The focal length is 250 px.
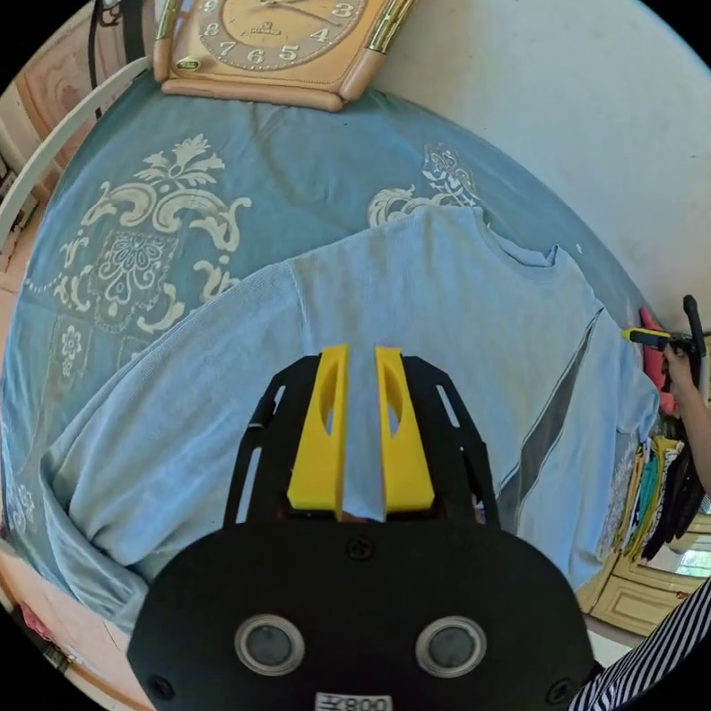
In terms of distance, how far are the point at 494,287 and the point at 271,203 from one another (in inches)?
10.99

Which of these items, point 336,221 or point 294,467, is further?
point 336,221

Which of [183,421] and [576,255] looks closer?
[183,421]

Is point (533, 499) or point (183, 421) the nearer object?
point (183, 421)

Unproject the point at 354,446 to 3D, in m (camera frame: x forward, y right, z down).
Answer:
(0.212, -0.001, 0.080)

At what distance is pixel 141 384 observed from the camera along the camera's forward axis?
16.7cm

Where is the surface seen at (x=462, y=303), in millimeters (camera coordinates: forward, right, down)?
(266, 120, -59)

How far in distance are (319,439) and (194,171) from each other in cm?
31.7

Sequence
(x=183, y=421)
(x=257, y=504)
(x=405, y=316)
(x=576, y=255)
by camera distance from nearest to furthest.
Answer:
(x=257, y=504) < (x=183, y=421) < (x=405, y=316) < (x=576, y=255)

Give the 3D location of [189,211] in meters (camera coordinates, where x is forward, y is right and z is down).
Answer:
(0.202, -0.172, -0.149)

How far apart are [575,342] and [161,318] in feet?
1.845

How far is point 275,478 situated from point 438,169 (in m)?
0.401

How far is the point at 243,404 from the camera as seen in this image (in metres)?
0.193

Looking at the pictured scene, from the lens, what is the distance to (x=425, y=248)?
0.258m

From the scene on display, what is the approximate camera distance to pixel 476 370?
0.261 m

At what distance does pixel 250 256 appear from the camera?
215mm

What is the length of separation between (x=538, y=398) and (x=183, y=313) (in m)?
0.426

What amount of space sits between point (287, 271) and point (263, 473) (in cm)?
18.6

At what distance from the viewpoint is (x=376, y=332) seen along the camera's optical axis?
23.2 centimetres

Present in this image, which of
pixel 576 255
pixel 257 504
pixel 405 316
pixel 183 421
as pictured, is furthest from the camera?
pixel 576 255

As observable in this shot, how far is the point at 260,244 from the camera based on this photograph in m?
0.218

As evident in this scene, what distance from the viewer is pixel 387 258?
0.245 m

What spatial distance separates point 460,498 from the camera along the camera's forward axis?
6.0cm
